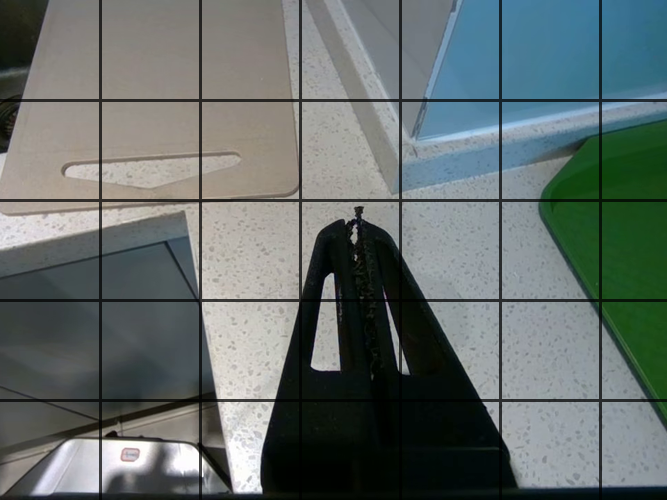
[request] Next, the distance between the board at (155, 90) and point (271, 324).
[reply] 250 mm
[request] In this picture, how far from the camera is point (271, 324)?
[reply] 300 mm
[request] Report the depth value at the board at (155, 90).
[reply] 397 mm
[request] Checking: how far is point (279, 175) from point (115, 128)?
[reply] 150 mm
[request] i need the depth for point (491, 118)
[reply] 343 mm
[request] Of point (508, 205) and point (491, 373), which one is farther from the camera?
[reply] Point (508, 205)
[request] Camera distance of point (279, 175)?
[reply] 364 mm
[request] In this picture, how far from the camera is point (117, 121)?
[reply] 377 mm
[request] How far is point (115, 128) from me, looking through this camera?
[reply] 372 mm
